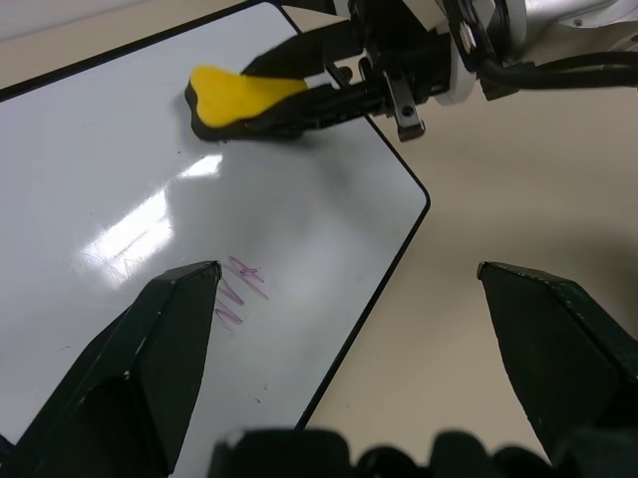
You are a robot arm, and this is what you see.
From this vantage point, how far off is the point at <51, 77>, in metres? Its depth is about 0.166 m.
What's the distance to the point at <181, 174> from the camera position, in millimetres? Estimated at 187 mm.
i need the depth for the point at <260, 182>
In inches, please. 8.4 in, roughly.
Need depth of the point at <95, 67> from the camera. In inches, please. Its depth is about 7.1 in.
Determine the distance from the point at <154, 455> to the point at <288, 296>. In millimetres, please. Best guess: 136 mm.
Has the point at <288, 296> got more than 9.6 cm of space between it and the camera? Yes
